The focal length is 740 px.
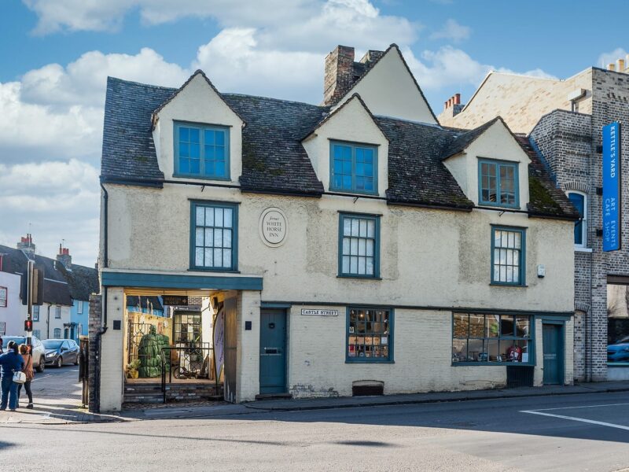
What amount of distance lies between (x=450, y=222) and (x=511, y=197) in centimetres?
243

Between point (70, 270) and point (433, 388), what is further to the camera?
point (70, 270)

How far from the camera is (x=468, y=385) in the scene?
22.1 metres

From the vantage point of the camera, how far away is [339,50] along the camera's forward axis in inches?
1078

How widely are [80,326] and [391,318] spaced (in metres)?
43.8

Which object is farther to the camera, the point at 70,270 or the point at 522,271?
the point at 70,270

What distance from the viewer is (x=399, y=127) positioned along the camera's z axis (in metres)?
24.8

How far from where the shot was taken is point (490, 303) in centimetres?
2264

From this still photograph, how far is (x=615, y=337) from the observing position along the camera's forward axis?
25.9 metres

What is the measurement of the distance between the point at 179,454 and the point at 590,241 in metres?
17.7

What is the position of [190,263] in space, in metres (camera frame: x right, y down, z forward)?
(-3.21, 0.70, 19.31)

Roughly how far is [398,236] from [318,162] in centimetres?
317

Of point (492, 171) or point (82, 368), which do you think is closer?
point (82, 368)

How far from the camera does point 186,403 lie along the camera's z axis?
63.6 feet

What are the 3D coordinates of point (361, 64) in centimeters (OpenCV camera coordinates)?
(178, -653, 2830)

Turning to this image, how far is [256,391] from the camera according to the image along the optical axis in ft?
64.3

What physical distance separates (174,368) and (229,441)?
496 inches

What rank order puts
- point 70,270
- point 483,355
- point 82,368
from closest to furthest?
point 82,368 → point 483,355 → point 70,270

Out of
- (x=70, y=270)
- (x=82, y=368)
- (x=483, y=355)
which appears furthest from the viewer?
(x=70, y=270)

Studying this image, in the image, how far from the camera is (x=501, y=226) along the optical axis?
23.0 meters

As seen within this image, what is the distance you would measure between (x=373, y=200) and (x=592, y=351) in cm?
945

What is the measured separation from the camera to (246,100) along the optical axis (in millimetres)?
23250

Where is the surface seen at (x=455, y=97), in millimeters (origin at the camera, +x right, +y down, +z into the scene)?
(7021, -6904, 37031)
